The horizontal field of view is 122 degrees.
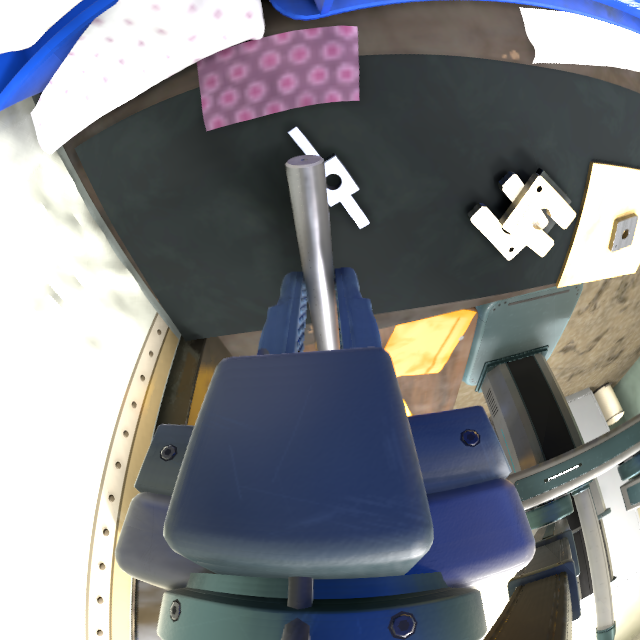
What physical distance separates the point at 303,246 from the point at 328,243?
12 millimetres

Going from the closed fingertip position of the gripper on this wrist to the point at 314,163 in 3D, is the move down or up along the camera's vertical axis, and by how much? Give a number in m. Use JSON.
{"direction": "up", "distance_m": 0.040}

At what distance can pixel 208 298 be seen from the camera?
0.748 ft

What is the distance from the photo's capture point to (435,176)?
0.164 metres

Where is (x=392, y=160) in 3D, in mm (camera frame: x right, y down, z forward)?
(43, -95, 157)

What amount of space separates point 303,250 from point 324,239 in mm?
12

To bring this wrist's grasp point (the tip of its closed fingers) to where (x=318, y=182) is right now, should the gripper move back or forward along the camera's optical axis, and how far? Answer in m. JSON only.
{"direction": "back", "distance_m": 0.055}

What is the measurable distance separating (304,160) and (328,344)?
11.3 centimetres

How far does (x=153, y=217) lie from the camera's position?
0.173 meters

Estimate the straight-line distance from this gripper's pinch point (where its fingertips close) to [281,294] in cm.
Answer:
3.2

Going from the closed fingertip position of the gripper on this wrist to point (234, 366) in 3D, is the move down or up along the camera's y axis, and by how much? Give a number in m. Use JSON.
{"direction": "down", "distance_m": 0.029}

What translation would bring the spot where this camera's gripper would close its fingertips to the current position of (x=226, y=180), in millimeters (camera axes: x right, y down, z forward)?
(-57, -63, -6)

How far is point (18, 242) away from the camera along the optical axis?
0.100 meters

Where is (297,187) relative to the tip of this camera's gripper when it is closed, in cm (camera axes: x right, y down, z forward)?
(-0.9, -3.3, -5.4)

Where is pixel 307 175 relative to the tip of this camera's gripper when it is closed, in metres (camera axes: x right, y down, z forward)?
(-0.005, -0.036, -0.059)

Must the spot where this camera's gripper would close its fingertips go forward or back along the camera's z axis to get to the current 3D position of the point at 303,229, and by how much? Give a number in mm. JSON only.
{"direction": "back", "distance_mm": 39}

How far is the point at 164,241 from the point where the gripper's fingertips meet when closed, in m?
0.117

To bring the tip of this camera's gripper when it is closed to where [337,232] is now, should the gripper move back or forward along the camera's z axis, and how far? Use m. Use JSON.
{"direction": "forward", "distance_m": 0.025}

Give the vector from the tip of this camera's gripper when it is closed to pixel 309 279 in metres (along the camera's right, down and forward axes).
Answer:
(-0.006, 0.000, -0.017)

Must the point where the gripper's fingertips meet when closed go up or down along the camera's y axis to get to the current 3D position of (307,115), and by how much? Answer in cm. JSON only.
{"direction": "up", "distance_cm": 9.0}
